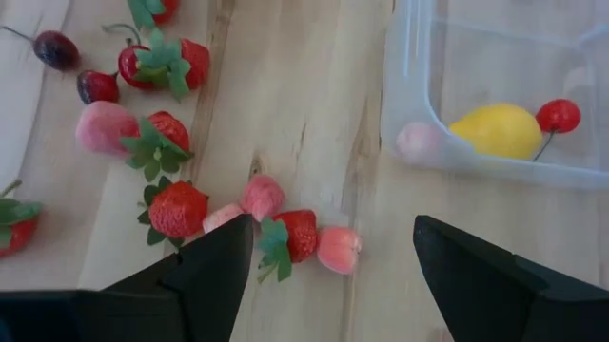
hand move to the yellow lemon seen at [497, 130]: Right by 10.7 centimeters, up by 1.6 centimeters, forward by 9.0 centimeters.
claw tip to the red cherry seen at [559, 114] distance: 21.0 centimeters.
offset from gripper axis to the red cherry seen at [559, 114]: Right by 16.9 centimeters, up by 2.1 centimeters.
